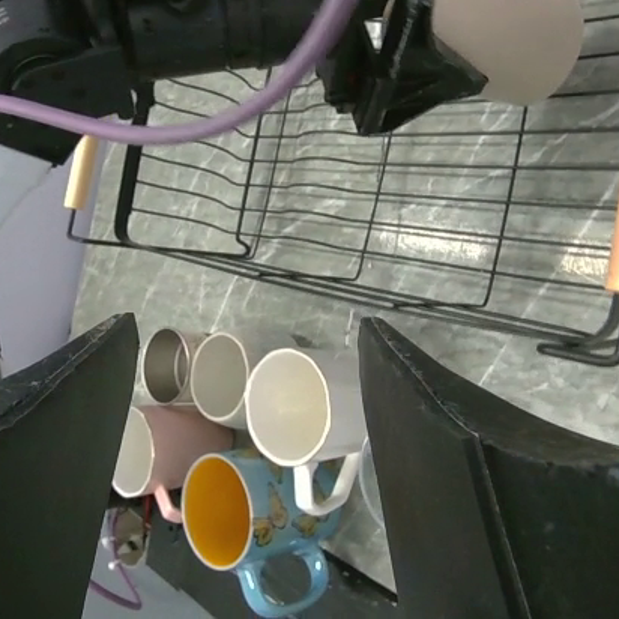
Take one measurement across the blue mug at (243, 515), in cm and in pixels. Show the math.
Real size ≈ 14.5 cm
Edges: (191, 469), (325, 587)
Apparent size = √((325 - 191)² + (587 - 469)²) = 179 px
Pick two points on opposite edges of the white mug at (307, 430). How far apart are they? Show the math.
Real size ≈ 11.9 cm
Edges: (296, 350), (319, 515)
Apparent size = √((319 - 296)² + (515 - 350)²) = 167 px
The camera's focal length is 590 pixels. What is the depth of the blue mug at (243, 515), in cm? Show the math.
Distance from the camera = focal length × real size / apparent size = 590 × 14.5 / 179 = 47.8 cm
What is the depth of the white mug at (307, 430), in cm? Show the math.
Distance from the camera = focal length × real size / apparent size = 590 × 11.9 / 167 = 42.0 cm
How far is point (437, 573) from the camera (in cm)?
7.9
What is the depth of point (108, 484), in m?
0.124
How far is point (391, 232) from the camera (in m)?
0.524
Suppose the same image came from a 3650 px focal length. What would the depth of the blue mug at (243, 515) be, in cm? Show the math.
Distance from the camera = focal length × real size / apparent size = 3650 × 14.5 / 179 = 295.7 cm
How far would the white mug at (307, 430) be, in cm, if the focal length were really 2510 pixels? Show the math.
Distance from the camera = focal length × real size / apparent size = 2510 × 11.9 / 167 = 178.9 cm
